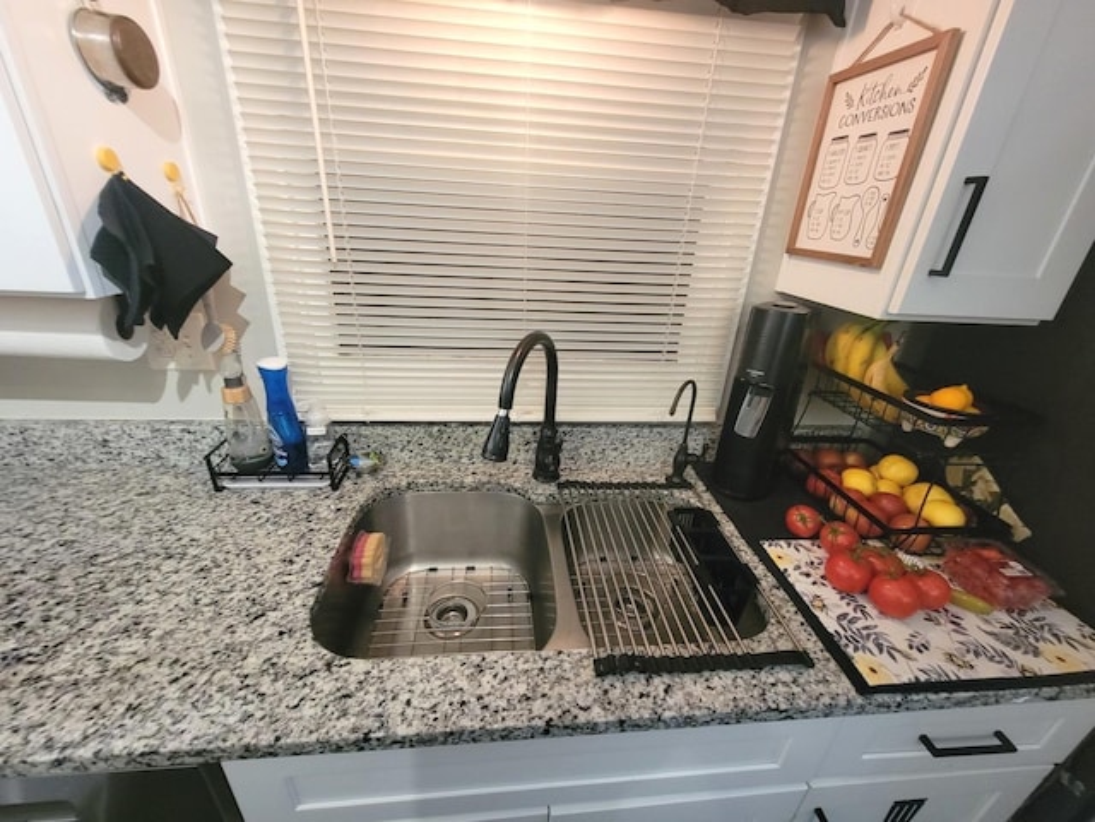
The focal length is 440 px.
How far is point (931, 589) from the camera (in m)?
0.78
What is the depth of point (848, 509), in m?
1.02
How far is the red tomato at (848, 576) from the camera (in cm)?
81.3
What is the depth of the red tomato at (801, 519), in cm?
97.5
